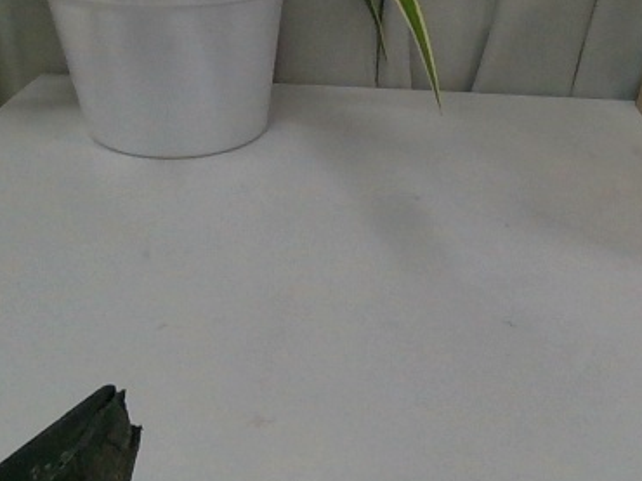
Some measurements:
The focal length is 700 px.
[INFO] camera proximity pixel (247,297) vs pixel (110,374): pixel (110,374)
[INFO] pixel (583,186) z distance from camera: 49.8 cm
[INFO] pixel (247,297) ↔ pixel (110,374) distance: 8.4 cm
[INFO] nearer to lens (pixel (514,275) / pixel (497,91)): pixel (514,275)
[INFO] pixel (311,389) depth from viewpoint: 30.9 cm
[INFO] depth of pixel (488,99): 63.9 cm
